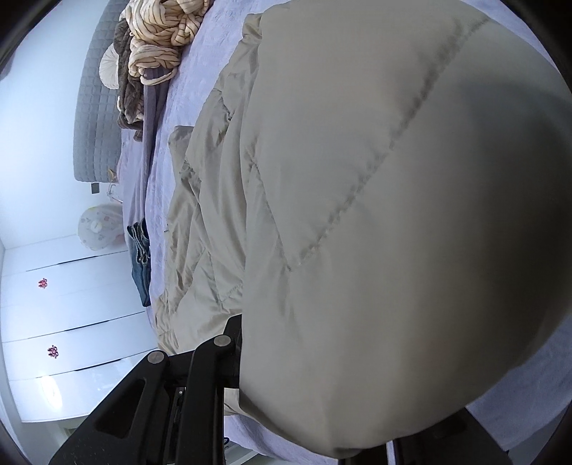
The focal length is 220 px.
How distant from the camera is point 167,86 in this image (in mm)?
435

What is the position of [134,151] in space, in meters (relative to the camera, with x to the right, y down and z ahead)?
(-0.662, -0.426, 0.775)

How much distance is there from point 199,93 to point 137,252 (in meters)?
0.654

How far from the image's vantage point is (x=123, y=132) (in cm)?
106.6

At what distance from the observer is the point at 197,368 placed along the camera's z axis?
0.207 ft

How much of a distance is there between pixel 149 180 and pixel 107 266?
167.0 cm

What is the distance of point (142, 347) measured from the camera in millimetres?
1456

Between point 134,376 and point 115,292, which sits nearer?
point 134,376

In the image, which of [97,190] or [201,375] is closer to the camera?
[201,375]

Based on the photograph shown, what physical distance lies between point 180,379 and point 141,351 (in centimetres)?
196.5

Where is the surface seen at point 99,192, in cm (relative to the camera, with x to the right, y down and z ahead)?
(-177.2, -52.1, 157.5)

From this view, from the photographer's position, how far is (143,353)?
1.432 meters

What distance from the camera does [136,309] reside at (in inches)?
63.48

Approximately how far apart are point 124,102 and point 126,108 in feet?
0.090

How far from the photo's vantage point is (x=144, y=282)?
31.17 inches

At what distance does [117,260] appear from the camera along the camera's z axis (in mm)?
1736
